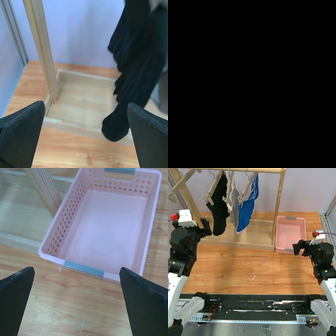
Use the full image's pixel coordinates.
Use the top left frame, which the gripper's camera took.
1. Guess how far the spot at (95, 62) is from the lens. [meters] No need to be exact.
~0.72 m
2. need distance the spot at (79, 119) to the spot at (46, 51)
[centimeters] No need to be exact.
~28 cm
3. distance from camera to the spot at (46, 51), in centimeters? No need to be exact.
~38 cm
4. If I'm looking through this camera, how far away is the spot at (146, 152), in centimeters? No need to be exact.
~10 cm
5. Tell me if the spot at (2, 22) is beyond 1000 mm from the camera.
nope
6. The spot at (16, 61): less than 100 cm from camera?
yep
